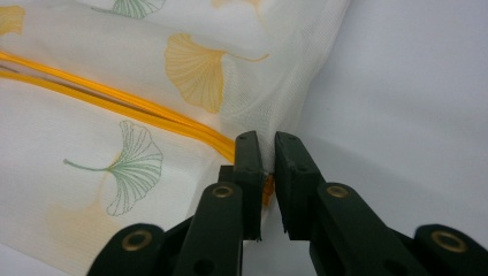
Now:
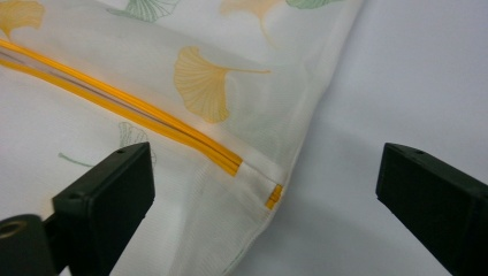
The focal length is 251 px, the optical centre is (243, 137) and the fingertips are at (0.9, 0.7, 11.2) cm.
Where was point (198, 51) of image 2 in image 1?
[189, 37]
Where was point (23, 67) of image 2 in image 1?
[17, 75]
